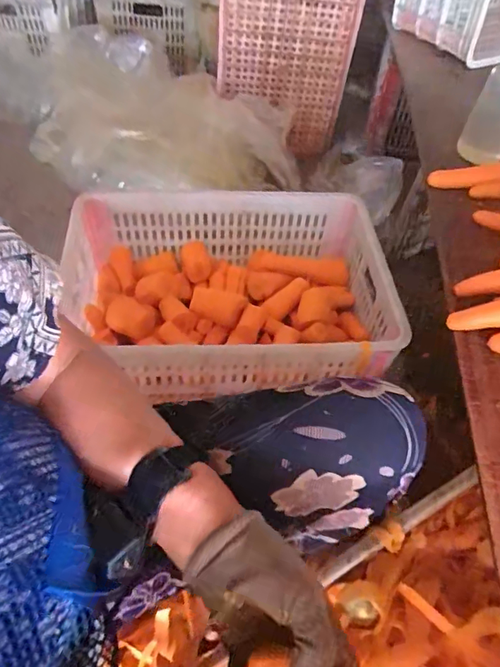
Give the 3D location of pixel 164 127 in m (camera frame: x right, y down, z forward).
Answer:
(-0.217, -0.524, 1.211)

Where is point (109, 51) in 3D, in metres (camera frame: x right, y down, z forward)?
(-0.365, -0.732, 1.238)

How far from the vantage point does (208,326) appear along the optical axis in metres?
0.817

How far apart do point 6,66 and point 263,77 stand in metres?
0.764

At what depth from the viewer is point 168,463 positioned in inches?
14.29

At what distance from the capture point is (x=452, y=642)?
1.514 feet

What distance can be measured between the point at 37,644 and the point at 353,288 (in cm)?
73.1

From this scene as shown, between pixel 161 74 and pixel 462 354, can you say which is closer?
pixel 462 354

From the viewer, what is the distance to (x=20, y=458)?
0.304 metres

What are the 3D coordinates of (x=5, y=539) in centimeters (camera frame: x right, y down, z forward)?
(-14.0, 11.8, 27.3)

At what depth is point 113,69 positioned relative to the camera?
1.252m

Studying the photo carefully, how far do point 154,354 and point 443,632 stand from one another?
0.449m

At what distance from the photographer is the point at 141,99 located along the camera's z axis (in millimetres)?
1231

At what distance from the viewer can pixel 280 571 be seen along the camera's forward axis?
1.035 ft

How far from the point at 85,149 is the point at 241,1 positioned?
1.679ft

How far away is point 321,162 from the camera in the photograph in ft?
4.369

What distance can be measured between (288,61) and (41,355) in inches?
45.07

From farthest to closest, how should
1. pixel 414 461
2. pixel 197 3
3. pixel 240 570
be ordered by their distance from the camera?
pixel 197 3 > pixel 414 461 > pixel 240 570

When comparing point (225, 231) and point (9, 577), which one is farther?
point (225, 231)

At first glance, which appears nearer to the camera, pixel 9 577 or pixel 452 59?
pixel 9 577

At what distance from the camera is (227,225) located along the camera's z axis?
2.918ft

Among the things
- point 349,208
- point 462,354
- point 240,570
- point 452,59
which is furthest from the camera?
point 452,59

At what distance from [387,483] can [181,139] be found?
1.066m
